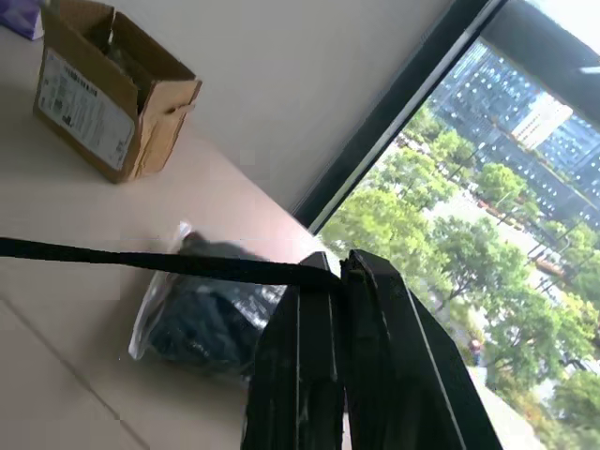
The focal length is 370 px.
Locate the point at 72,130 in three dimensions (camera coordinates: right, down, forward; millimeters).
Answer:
(-237, -99, 389)

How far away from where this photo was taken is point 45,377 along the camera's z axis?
0.732 ft

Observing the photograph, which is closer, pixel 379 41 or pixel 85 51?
pixel 85 51

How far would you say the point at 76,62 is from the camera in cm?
34.8

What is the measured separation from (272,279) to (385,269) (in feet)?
0.08

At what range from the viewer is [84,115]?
37.7 centimetres

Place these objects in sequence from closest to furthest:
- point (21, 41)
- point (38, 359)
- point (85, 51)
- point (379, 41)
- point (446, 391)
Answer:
point (446, 391)
point (38, 359)
point (85, 51)
point (21, 41)
point (379, 41)

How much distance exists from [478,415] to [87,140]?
0.43 m

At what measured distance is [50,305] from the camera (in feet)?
0.83

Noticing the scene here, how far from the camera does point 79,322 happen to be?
0.26 m

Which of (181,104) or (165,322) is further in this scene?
(181,104)

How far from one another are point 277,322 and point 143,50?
453 mm

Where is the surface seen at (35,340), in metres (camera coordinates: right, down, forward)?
(-0.167, 0.075, 0.234)

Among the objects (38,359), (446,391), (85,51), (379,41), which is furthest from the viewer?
(379,41)

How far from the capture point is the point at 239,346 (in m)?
0.28

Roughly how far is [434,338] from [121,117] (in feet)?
1.23

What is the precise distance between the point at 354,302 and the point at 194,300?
0.23 m

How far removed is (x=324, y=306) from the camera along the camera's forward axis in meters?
0.07

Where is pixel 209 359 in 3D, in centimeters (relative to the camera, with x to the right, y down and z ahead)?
(-6.4, 10.0, 27.3)

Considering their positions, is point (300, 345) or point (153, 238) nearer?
point (300, 345)

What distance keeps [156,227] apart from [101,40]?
0.689 ft

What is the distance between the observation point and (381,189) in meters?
1.08

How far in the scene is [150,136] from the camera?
372 millimetres
